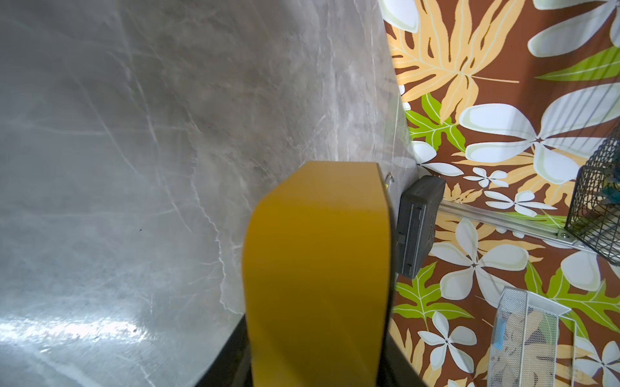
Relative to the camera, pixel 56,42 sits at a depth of 4 inches.
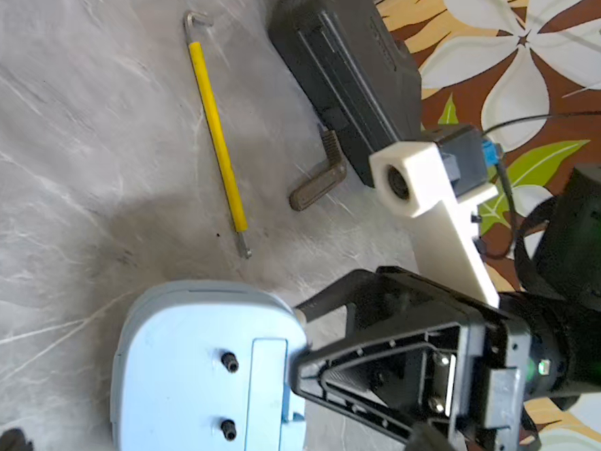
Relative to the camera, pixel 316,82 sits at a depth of 19 inches.
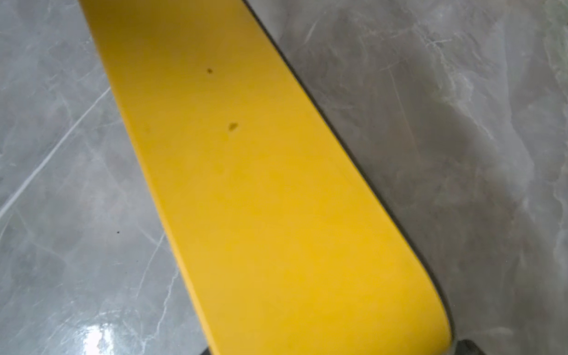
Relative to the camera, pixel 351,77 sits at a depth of 8 inches.
